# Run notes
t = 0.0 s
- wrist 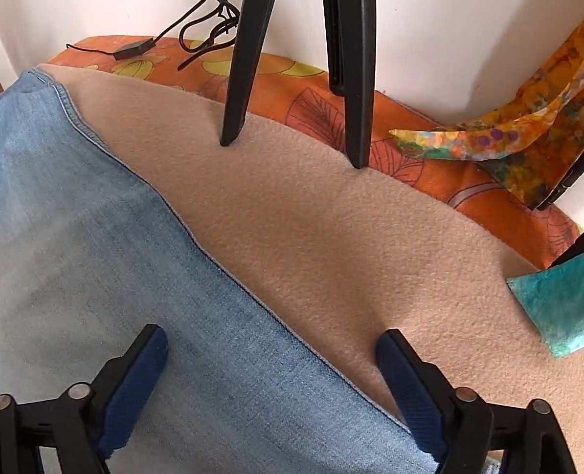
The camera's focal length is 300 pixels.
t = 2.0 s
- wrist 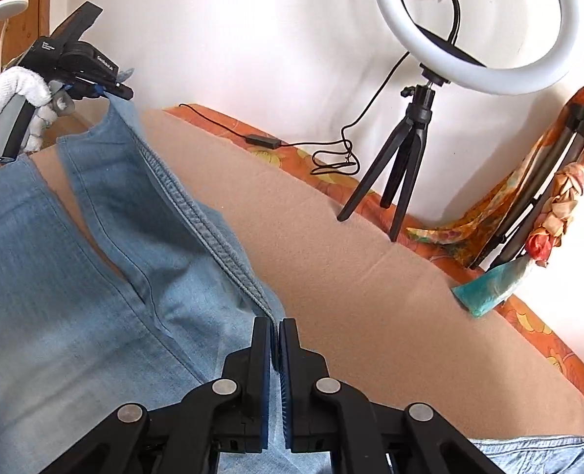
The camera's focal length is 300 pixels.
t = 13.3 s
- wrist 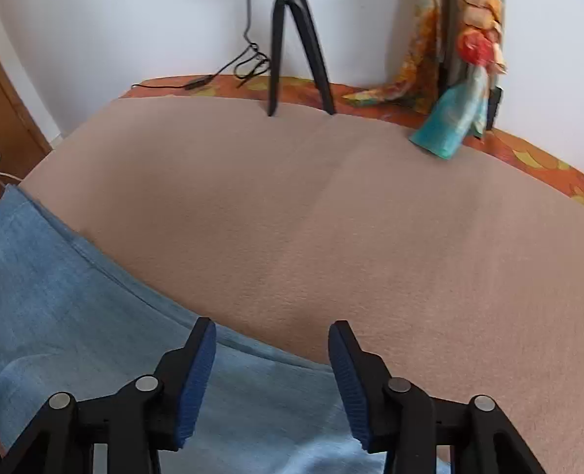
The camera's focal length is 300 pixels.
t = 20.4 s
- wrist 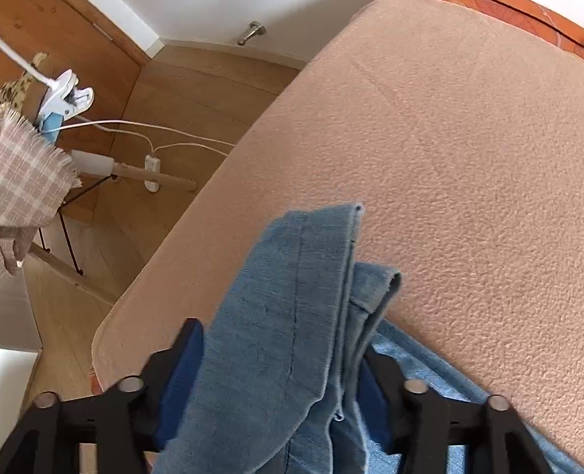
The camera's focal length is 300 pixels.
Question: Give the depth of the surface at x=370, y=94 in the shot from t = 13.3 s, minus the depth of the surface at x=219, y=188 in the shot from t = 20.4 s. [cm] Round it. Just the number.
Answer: 13

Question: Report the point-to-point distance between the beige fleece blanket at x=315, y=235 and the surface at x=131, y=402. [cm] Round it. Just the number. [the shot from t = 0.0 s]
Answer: 10

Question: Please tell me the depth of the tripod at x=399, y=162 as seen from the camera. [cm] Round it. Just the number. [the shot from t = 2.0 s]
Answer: 38

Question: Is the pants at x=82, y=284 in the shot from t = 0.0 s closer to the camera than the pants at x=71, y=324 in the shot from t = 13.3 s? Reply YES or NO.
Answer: YES.

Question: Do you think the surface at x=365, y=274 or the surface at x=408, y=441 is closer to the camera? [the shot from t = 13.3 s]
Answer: surface at x=408, y=441

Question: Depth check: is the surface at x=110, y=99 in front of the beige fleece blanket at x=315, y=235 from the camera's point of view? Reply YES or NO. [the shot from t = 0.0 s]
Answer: NO.

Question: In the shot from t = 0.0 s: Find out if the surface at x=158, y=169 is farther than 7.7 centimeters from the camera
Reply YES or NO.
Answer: YES.

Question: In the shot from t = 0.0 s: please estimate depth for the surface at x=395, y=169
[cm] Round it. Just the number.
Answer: 17

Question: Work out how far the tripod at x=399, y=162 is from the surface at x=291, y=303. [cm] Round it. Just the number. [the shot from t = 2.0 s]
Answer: 24

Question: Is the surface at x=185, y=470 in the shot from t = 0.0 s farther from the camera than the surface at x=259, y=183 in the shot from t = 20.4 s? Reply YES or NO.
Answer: NO.

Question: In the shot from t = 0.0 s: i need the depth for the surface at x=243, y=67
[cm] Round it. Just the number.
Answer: 14

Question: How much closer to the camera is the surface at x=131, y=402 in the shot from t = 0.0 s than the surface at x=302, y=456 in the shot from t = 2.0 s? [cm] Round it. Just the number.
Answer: 11

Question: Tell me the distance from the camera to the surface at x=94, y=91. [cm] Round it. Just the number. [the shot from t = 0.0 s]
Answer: 22

